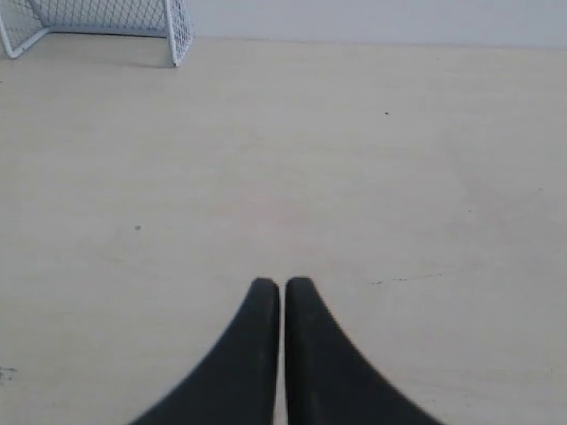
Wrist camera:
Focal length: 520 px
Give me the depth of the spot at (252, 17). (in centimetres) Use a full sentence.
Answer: The spot at (252, 17) has a depth from the camera of 62.4 cm.
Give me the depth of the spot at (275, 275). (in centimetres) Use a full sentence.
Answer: The spot at (275, 275) has a depth from the camera of 35.2 cm.
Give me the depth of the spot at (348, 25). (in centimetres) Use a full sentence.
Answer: The spot at (348, 25) has a depth from the camera of 62.0 cm.
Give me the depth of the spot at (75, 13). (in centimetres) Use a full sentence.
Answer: The spot at (75, 13) has a depth from the camera of 63.3 cm.
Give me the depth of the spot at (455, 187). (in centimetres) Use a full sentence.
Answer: The spot at (455, 187) has a depth from the camera of 42.2 cm.
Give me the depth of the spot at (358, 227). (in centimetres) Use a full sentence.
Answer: The spot at (358, 227) has a depth from the camera of 38.6 cm.
